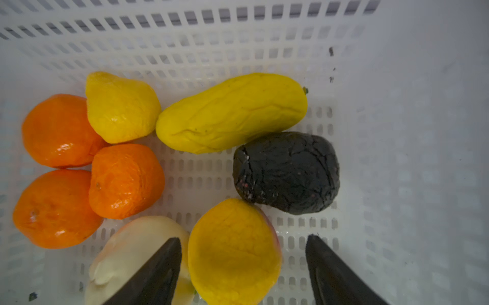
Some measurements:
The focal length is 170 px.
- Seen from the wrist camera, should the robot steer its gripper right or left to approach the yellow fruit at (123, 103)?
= left
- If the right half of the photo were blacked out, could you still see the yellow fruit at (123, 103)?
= yes
